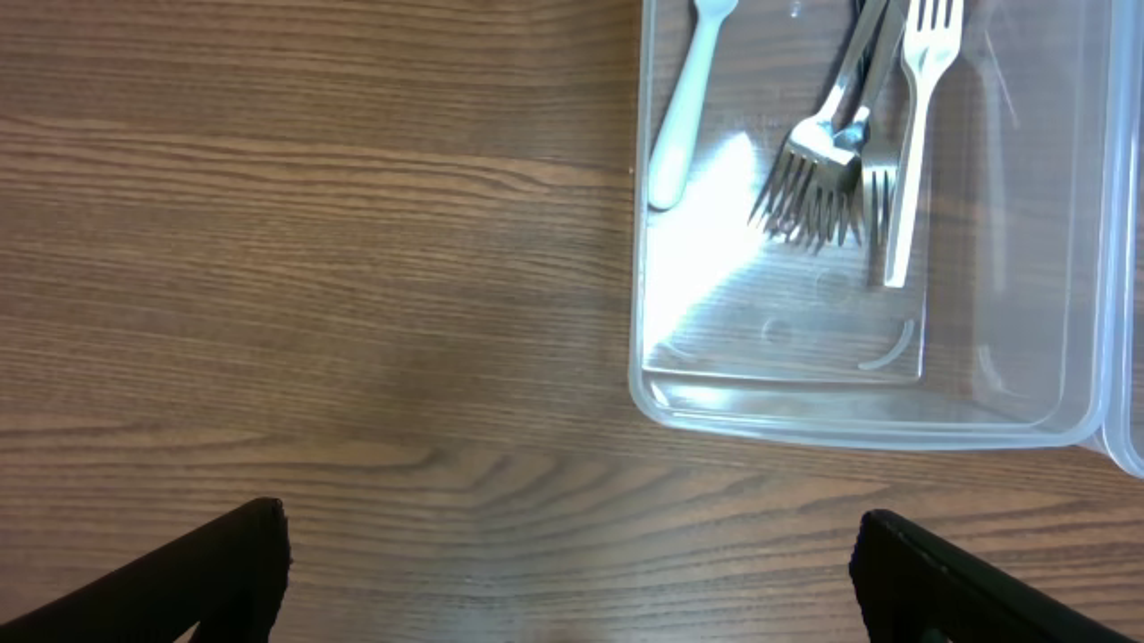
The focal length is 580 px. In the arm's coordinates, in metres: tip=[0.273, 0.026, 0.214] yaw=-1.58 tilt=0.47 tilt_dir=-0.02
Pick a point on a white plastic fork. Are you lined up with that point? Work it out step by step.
White plastic fork: at (932, 43)
Spot straight below the gripper: (568, 393)
Offset right in the image ≈ 0.193 m
Offset up in the image ≈ 0.192 m
Image right, in the arm's axes = (cos(yaw), sin(yaw)) = (cos(-1.58), sin(-1.58)) = (-0.009, -1.000)
Image up, in the arm's axes = (-sin(yaw), cos(yaw)) = (1.000, -0.009)
Move = offset right × image right + offset up × image up = 0.193 × (-0.009, -1.000) + 0.192 × (1.000, -0.009) = (0.190, -0.195) m
Goal = tip + move = (0.273, 0.026) + (0.190, -0.195) = (0.463, -0.169) m
Distance to move = √(0.190² + (-0.195)²) = 0.272 m
Lined up (within 0.02 m)? 0.272 ≥ 0.02, so no
